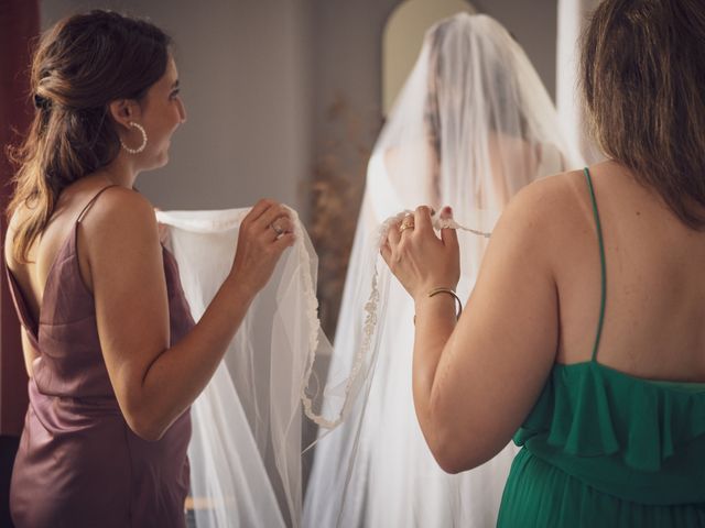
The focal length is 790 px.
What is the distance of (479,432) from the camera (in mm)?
986

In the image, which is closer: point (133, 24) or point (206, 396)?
point (133, 24)

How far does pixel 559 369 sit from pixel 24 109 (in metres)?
1.79

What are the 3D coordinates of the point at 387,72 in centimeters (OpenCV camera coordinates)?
(20, -113, 461)

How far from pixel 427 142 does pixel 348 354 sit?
0.74 meters

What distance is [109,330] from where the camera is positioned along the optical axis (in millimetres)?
1227

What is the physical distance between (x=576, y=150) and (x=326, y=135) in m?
2.58

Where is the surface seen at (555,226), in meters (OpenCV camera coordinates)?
(0.25, -0.05, 0.95)

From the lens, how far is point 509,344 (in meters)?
0.95

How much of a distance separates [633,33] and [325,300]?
11.6 feet

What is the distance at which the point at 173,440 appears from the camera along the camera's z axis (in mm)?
1442

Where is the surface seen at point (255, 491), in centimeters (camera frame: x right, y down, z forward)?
(-21, 48, 167)

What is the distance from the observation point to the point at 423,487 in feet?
6.50

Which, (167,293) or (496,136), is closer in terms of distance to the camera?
(167,293)

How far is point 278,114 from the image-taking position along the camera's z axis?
166 inches

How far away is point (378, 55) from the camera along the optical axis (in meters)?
4.69

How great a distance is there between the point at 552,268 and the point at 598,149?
0.63 ft

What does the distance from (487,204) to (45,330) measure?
1.37m

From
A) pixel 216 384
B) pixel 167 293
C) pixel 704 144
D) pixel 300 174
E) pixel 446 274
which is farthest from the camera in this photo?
pixel 300 174

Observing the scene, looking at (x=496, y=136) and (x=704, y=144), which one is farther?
(x=496, y=136)

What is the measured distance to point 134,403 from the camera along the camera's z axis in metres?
1.23

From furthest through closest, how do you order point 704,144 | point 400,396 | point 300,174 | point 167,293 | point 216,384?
1. point 300,174
2. point 400,396
3. point 216,384
4. point 167,293
5. point 704,144

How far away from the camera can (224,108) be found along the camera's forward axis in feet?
13.3
